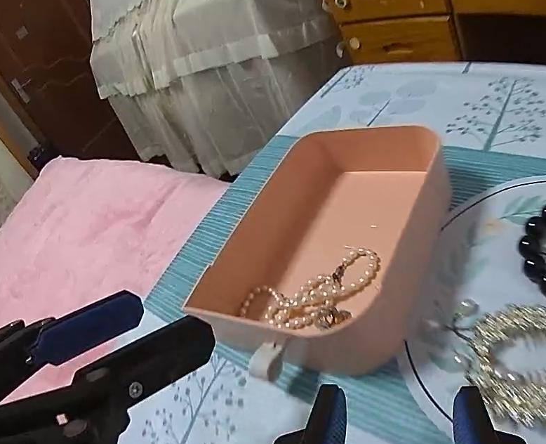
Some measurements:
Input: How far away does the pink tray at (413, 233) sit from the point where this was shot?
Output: Looks like 23.7 centimeters.
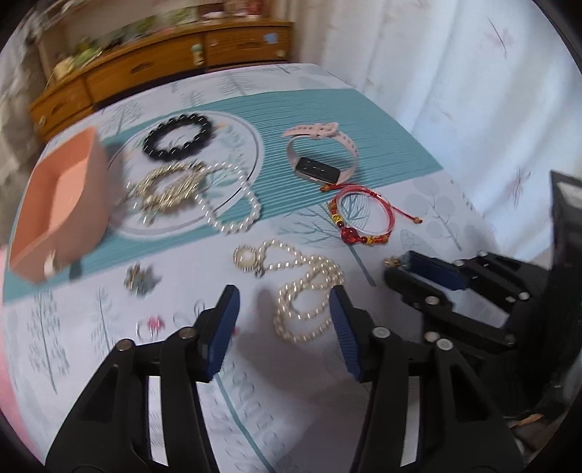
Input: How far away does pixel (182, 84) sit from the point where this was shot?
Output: Looks like 36.1 centimeters.
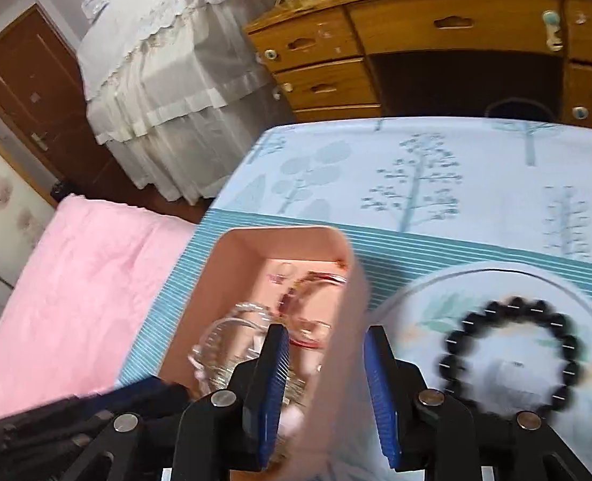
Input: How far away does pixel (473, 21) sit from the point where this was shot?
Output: Looks like 50.4 centimeters.
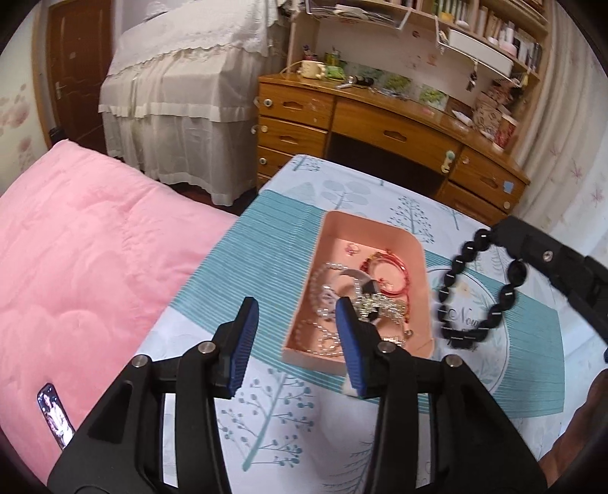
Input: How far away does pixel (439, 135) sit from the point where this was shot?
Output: Looks like 66.3 centimeters.
